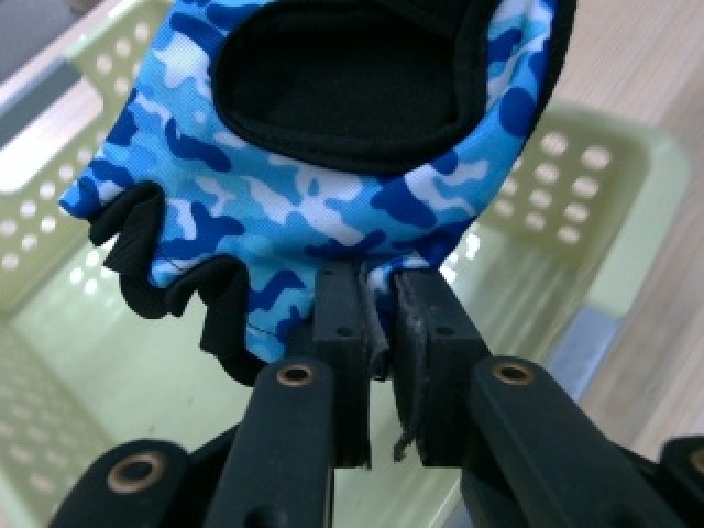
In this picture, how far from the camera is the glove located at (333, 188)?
3.5 in

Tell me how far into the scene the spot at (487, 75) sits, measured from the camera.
3.6 in

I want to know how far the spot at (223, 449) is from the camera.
2.5 in

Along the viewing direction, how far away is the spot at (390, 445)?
7.8 in

